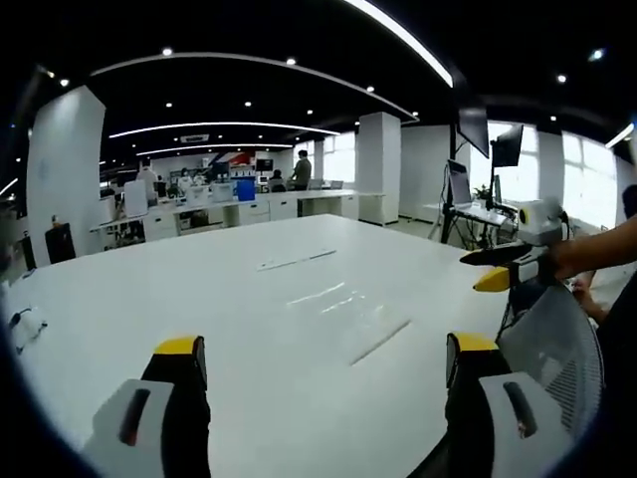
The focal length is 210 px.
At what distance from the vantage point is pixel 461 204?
2.981ft

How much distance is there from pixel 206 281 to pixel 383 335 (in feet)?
1.522

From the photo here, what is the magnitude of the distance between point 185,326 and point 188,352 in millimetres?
348

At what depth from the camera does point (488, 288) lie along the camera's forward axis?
0.192m

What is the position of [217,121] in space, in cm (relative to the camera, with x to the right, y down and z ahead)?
(-265.6, -290.7, 415.7)

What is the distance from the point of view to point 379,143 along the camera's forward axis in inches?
166.68

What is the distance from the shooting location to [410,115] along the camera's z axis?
3901mm

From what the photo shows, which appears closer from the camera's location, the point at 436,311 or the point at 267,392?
the point at 267,392

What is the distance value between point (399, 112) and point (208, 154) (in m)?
5.729

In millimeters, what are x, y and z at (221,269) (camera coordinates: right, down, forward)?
(-315, 92, 587)

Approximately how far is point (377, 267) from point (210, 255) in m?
0.582

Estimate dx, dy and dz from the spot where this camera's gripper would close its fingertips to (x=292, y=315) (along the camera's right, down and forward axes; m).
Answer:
(-0.061, 0.100, 0.272)

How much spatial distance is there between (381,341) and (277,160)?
6.392 m

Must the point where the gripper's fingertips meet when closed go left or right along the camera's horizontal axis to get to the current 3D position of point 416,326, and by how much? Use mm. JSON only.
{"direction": "right", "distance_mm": 179}

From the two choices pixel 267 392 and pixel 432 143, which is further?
pixel 432 143

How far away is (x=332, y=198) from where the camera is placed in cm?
350.6

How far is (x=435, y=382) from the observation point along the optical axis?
21.9 centimetres

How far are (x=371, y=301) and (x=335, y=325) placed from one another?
11.6cm

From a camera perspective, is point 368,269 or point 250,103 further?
point 250,103

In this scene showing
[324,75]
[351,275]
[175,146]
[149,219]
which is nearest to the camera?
[351,275]

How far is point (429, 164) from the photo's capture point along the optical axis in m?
4.508

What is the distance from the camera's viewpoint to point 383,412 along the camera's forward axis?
18.7 cm

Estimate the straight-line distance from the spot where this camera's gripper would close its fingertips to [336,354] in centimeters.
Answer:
21.9

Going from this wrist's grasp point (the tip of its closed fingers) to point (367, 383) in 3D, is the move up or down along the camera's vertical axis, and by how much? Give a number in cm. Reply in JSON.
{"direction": "down", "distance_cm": 14.9}

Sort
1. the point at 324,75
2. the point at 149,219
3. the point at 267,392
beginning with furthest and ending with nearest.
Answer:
the point at 324,75
the point at 149,219
the point at 267,392

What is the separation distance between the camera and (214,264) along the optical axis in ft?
2.019

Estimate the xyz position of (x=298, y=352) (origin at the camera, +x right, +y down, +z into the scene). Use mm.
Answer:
(-42, 180, 300)
